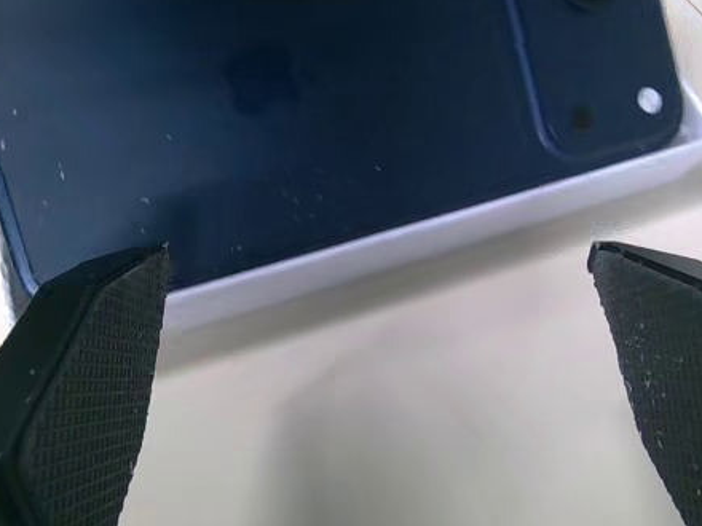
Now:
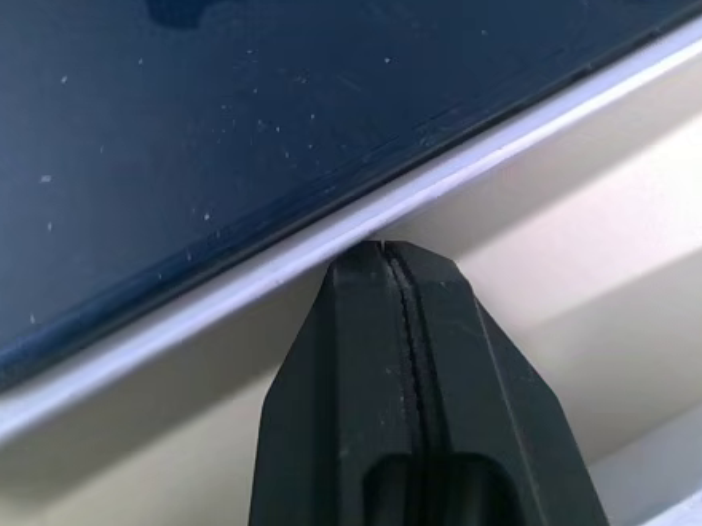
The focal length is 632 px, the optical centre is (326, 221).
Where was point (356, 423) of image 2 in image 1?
on the gripper
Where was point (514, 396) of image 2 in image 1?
on the gripper
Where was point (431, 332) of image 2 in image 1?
on the gripper
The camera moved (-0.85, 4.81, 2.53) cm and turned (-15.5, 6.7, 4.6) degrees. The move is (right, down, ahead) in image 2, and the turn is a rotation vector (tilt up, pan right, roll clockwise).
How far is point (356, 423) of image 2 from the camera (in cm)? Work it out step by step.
Same point in image 1: it moves with the camera, so can't triangulate
Depth ~ 6.0 cm
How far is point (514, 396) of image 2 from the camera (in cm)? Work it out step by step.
Same point in image 1: it moves with the camera, so can't triangulate
Depth ~ 6.5 cm
